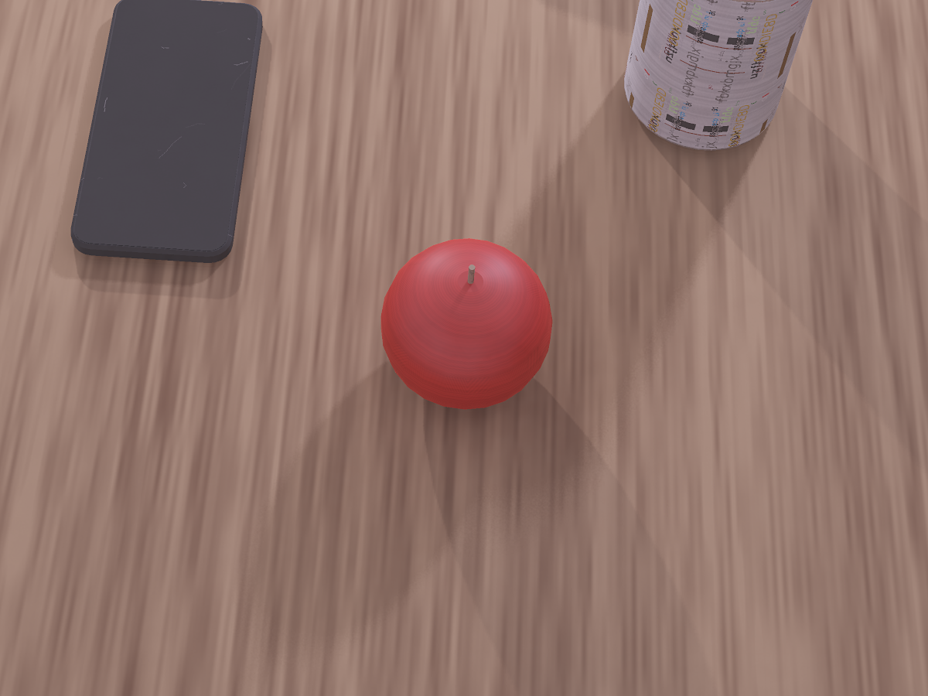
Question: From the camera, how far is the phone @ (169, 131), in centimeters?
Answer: 78.2 centimeters

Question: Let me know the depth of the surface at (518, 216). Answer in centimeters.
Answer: 77.7 centimeters

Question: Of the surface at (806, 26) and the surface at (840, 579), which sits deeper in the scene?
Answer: the surface at (806, 26)

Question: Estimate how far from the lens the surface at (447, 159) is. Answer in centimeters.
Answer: 79.2 centimeters

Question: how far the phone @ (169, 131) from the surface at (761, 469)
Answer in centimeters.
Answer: 30.6 centimeters

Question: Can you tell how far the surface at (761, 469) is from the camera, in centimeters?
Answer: 71.7 centimeters

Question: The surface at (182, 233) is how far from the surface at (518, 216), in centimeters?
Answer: 15.1 centimeters

